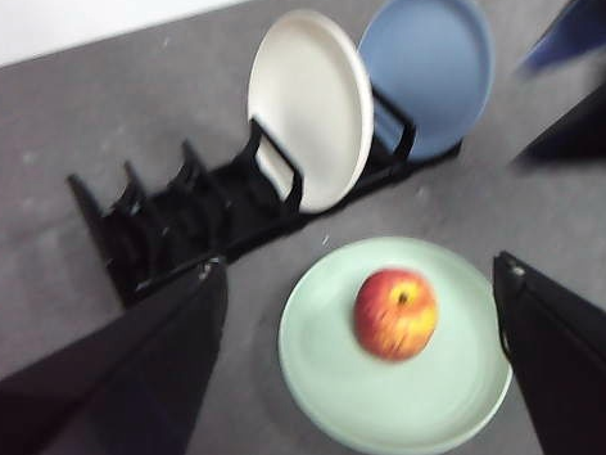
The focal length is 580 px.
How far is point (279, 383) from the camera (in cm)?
50.1
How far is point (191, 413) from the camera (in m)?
0.110
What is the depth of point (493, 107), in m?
0.770
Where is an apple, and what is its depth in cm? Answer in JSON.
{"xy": [396, 314], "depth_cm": 48.0}
